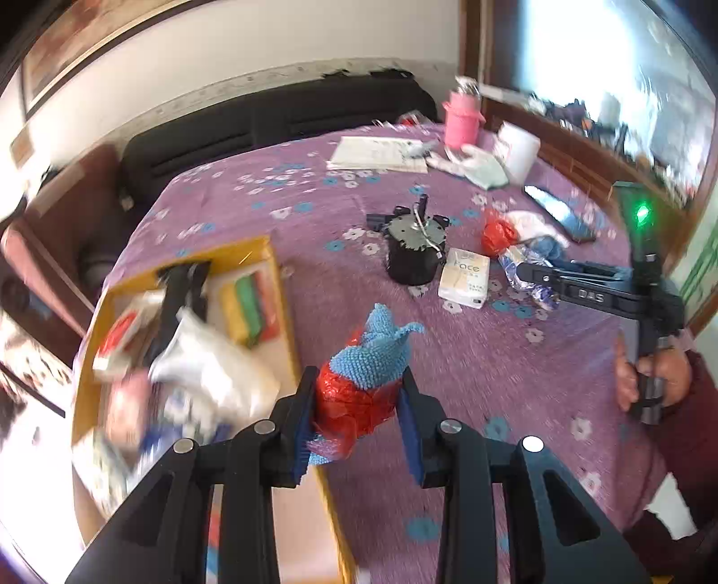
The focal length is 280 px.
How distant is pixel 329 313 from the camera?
10.26 inches

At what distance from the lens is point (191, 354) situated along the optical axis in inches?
7.54

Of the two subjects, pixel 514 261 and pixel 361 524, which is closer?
pixel 361 524

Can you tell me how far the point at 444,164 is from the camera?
460 millimetres

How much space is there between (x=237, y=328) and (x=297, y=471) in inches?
7.19

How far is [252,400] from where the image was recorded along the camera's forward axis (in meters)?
0.181

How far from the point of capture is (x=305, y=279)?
290 mm

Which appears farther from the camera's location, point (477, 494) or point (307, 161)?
point (307, 161)

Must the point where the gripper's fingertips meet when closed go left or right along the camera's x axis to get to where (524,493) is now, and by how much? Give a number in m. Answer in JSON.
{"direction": "right", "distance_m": 0.044}

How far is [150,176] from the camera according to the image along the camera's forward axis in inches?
42.35

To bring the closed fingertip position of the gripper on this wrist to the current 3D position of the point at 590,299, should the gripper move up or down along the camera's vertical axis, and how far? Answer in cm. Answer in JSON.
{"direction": "up", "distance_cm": 3.7}

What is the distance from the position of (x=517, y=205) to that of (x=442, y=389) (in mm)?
355

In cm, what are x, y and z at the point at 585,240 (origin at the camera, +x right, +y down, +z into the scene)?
(37.9, -10.2, 33.5)

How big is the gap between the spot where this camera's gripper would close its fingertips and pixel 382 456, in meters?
0.089

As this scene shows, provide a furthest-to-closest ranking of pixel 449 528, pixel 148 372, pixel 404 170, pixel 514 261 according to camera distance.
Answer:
pixel 404 170
pixel 514 261
pixel 148 372
pixel 449 528

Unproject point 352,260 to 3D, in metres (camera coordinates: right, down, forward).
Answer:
(-0.005, -0.047, 0.307)

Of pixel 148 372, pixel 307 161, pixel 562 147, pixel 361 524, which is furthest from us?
pixel 562 147

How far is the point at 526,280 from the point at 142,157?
174.5 centimetres

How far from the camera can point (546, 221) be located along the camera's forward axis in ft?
1.204

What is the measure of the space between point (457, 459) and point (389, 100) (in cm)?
168.0

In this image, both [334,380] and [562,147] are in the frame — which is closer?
[334,380]

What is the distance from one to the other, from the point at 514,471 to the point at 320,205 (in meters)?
0.387

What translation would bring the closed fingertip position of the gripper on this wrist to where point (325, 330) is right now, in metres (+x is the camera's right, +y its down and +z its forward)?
(-0.029, -0.009, 0.117)

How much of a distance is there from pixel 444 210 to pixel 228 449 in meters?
0.389

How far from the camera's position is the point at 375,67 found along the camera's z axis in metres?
1.236

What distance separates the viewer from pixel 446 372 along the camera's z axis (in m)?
0.216

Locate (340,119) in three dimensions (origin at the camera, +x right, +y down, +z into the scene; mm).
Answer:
(-91, -984, 1255)
